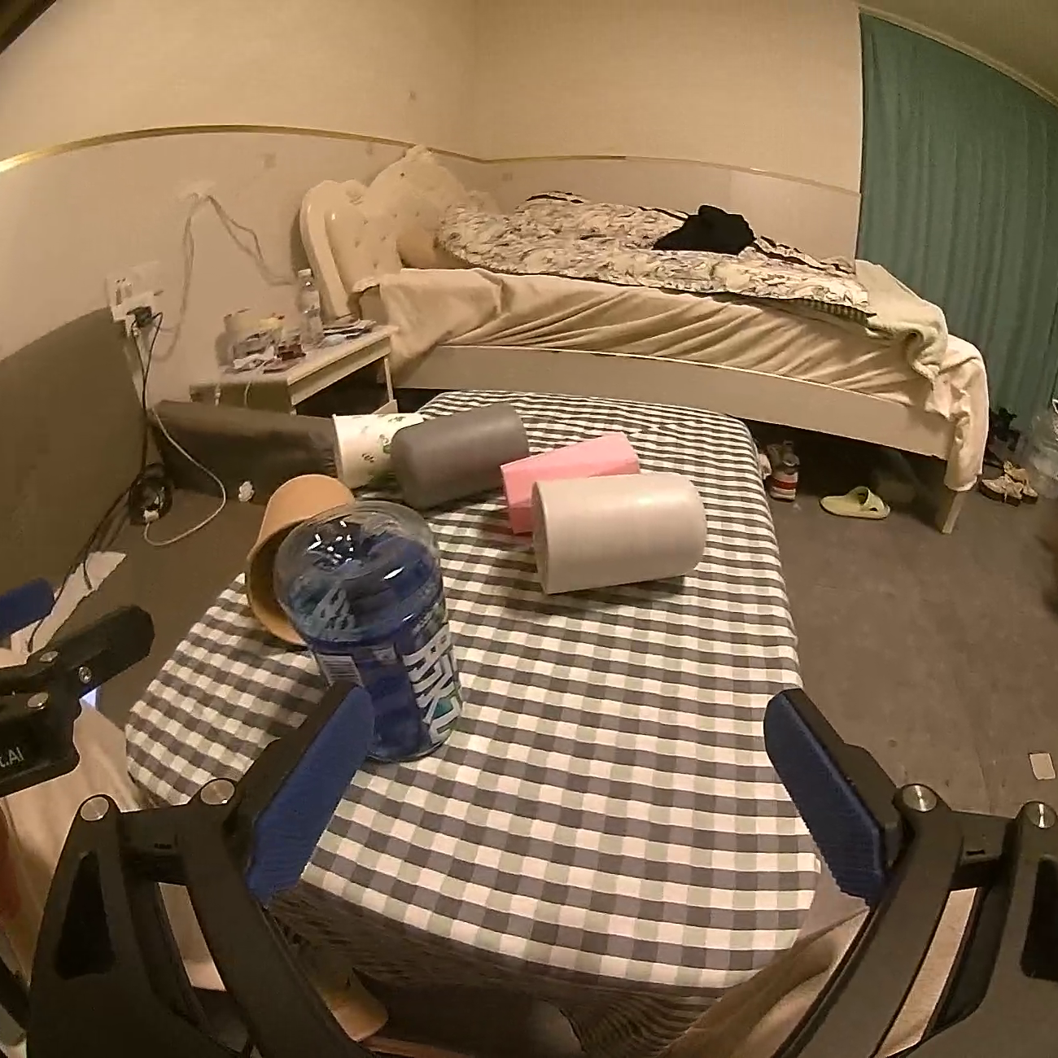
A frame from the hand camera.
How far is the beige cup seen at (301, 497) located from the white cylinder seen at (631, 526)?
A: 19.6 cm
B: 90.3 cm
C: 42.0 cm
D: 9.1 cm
A
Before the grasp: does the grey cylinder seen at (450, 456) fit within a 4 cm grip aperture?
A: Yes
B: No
B
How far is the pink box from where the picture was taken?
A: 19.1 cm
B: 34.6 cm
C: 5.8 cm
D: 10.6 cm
B
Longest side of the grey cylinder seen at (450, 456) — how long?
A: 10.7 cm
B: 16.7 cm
A
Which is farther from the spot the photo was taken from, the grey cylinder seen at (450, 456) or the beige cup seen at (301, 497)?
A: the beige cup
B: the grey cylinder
B
